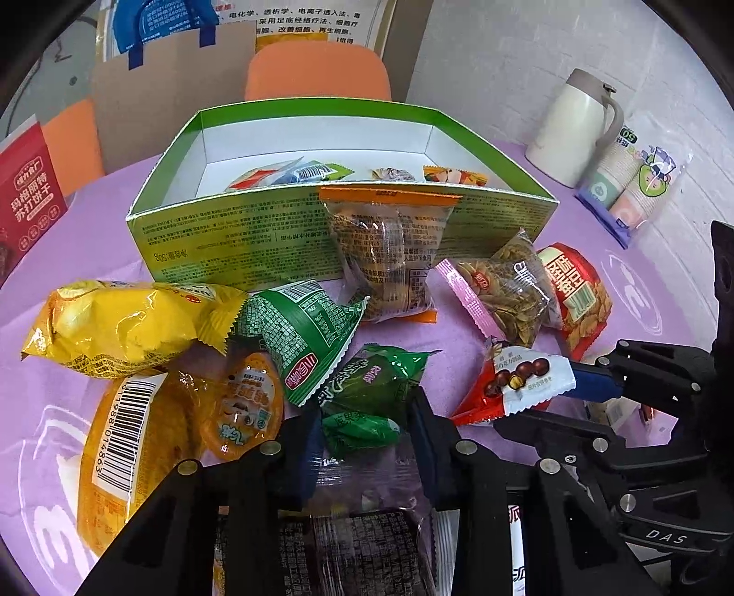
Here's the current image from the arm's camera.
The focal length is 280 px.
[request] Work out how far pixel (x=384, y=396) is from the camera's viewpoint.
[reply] Its depth is about 10.3 cm.
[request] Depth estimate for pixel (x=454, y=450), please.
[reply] Somewhere near 7.6 cm.
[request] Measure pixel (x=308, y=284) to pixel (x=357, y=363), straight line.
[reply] They're about 4.4 cm apart.
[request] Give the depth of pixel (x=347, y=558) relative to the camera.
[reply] It's roughly 6.9 cm from the lens.
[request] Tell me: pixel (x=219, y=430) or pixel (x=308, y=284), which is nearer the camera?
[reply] That would be pixel (x=219, y=430).
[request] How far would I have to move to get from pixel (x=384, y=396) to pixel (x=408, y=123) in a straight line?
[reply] 32.1 cm or so.
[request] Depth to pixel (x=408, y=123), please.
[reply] About 27.6 cm from the camera.
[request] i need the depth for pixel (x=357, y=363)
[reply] Maybe 11.0 cm.
